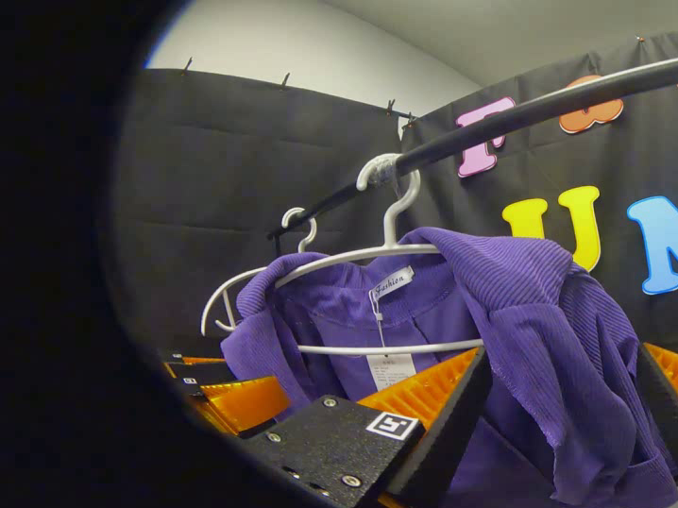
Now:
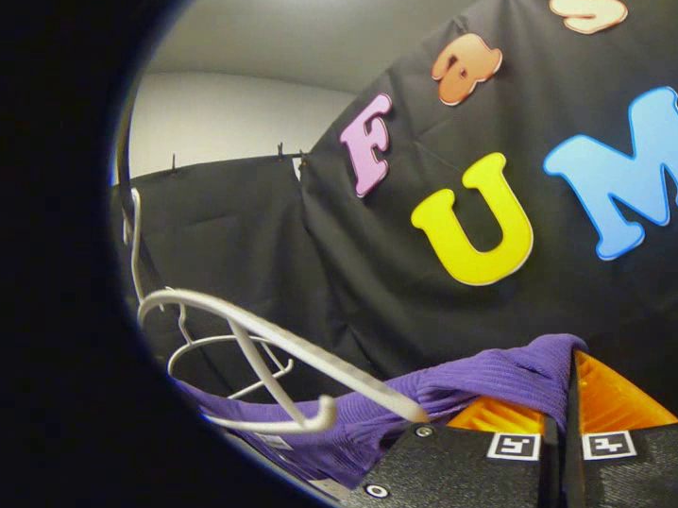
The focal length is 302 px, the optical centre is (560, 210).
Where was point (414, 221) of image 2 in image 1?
[504, 214]
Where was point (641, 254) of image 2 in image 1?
[673, 297]
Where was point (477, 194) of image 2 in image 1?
[566, 212]
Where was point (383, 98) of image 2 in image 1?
[509, 102]
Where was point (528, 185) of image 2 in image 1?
[608, 219]
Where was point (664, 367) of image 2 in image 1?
hidden
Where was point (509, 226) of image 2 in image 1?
[583, 244]
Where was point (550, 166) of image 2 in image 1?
[631, 212]
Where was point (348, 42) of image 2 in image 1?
[473, 24]
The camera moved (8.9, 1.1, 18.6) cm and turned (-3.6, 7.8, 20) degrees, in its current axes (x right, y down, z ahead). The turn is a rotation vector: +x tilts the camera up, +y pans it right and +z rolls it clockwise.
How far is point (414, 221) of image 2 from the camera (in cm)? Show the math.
In image 1: (504, 214)
Lens distortion: too large to triangulate
Depth: about 72.3 cm
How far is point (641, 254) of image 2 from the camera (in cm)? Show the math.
In image 1: (673, 297)
Lens distortion: too large to triangulate
Depth: about 55.5 cm
